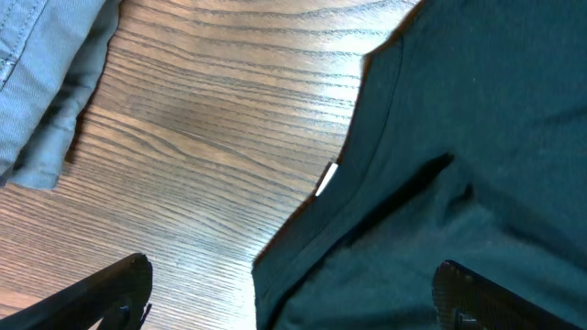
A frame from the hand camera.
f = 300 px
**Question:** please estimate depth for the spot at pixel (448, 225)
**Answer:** 0.217 metres.

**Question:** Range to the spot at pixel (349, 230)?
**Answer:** 0.216 metres.

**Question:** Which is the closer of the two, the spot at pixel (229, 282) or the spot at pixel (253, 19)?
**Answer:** The spot at pixel (253, 19).

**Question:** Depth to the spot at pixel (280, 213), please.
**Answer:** 0.214 metres.

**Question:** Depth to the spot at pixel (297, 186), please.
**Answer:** 0.209 metres.

